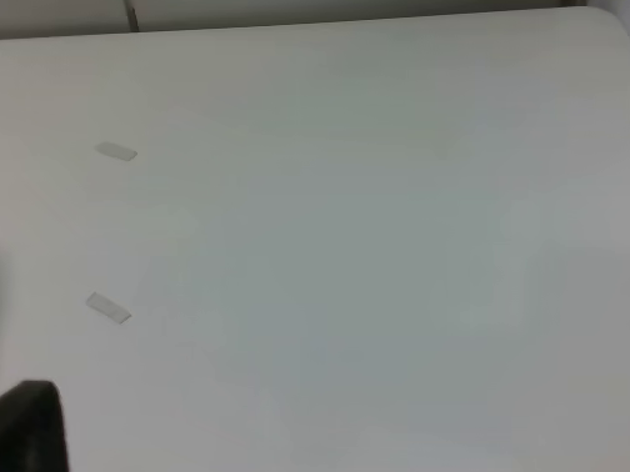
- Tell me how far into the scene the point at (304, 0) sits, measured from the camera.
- 716 millimeters.
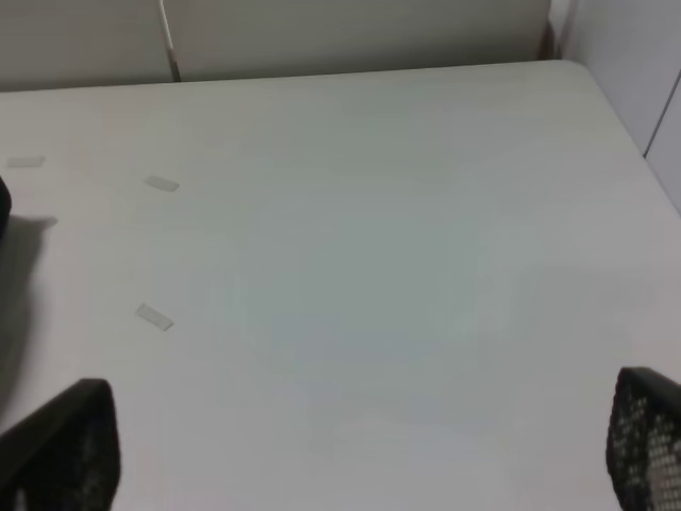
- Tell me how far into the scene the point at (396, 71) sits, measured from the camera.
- 691 millimeters.
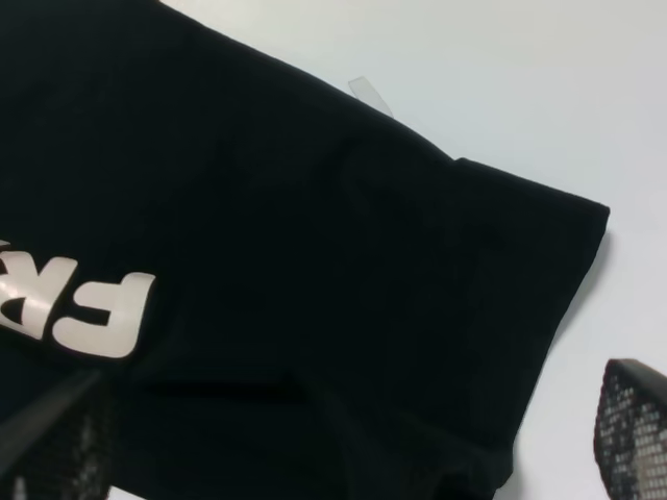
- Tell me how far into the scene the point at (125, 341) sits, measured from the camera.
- 296 millimeters.
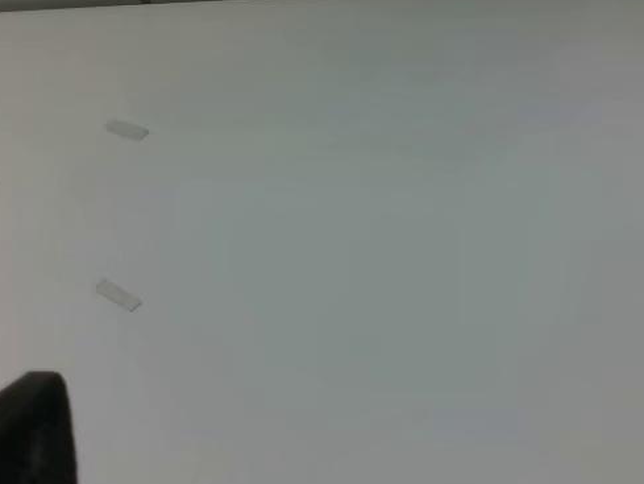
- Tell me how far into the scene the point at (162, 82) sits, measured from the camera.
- 604 millimeters.
